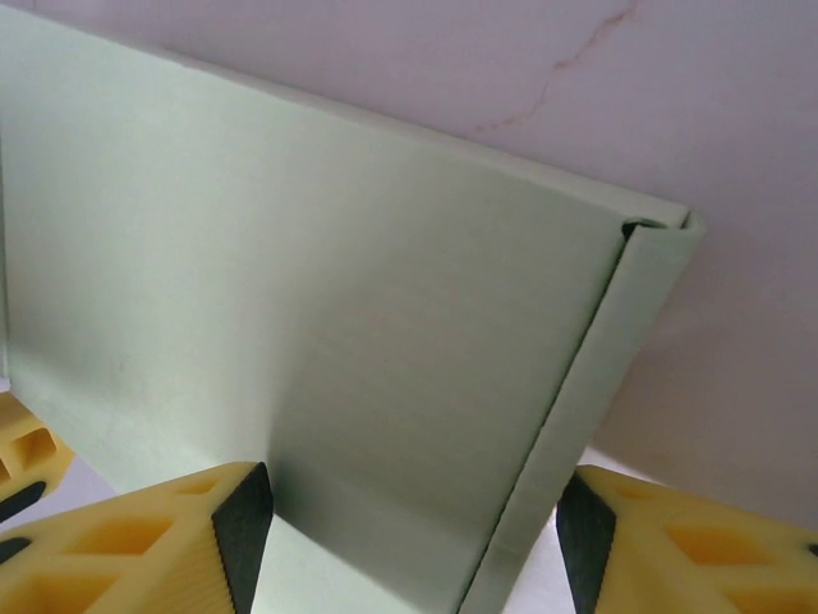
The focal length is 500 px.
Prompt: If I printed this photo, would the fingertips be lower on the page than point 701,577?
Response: no

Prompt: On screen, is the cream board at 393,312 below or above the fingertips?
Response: above

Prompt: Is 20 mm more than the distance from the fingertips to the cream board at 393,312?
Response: no

